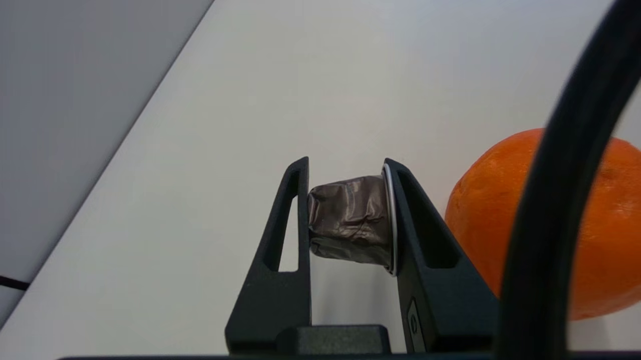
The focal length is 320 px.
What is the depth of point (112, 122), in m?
0.215
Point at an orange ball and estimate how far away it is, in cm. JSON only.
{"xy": [596, 225], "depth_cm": 10.2}
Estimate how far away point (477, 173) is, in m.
0.120
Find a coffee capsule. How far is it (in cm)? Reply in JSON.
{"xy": [350, 220], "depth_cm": 13.7}
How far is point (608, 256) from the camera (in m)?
0.102
